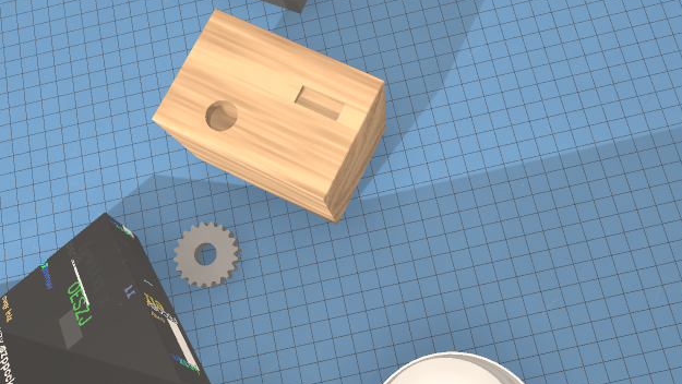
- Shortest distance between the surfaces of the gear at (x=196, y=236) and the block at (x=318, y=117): 0.029 meters
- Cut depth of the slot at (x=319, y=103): 0.003 meters
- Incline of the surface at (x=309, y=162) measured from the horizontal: 0 degrees
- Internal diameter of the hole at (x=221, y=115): 0.016 meters
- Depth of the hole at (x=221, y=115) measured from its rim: 0.007 meters
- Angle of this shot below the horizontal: 76 degrees
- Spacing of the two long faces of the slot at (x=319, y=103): 0.010 meters
